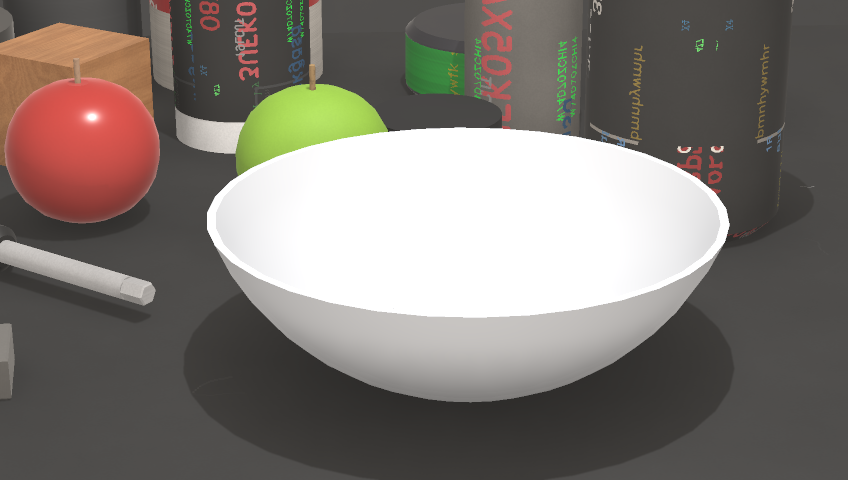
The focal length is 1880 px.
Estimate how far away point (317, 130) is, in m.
0.735
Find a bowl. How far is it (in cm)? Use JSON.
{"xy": [467, 255], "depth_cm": 71.4}
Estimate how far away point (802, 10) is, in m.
1.403
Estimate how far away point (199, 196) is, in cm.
80.8
